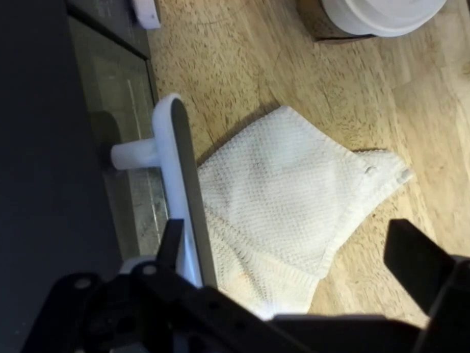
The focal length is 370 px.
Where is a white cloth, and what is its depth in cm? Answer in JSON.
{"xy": [275, 199], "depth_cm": 37.8}
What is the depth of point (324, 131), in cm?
39.0
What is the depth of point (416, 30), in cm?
38.2
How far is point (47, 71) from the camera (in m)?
0.15
